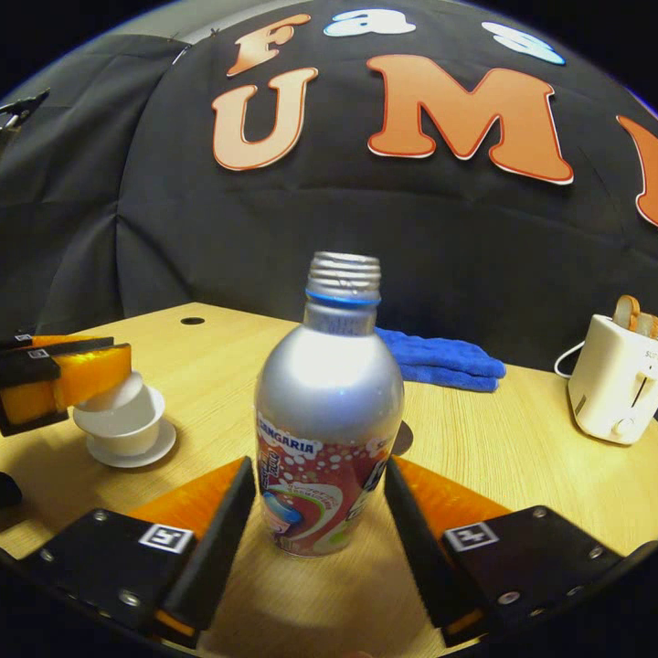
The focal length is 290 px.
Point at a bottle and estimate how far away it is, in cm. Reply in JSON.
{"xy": [332, 380], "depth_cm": 9.5}
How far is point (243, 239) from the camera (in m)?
0.582
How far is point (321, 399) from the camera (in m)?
0.093
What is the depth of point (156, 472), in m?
0.204
